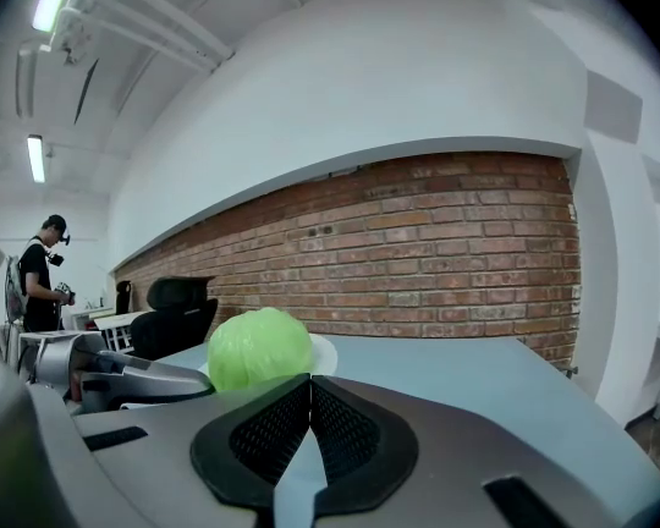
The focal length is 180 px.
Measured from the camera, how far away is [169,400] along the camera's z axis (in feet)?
0.276

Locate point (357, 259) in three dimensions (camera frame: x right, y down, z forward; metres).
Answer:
(0.104, -0.017, 0.698)

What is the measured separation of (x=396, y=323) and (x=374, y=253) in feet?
0.875

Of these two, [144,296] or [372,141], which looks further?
[144,296]

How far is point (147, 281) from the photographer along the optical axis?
143.2 centimetres

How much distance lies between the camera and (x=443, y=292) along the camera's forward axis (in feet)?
1.935

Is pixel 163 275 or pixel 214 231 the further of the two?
pixel 163 275

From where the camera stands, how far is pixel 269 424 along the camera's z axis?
60 mm

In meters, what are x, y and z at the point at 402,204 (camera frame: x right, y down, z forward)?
(0.263, -0.216, 0.646)

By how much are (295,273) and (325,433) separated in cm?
72.9

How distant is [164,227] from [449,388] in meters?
1.685

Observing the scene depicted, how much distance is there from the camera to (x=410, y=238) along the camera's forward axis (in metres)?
0.636

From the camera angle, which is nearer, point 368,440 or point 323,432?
point 368,440

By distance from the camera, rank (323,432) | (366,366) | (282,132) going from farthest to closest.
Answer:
(282,132), (366,366), (323,432)

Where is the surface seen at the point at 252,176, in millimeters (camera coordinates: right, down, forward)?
(-325, -383, 722)

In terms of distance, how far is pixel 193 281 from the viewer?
0.643 metres

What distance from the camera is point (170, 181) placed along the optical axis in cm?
100.8

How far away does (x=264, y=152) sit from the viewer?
70.2cm

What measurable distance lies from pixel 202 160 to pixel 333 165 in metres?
0.813

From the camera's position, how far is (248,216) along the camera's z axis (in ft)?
2.915

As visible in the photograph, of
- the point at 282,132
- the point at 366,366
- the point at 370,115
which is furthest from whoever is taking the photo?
the point at 282,132

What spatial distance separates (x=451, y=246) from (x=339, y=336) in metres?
0.529

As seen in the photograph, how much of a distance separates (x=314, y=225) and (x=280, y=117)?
0.502 m
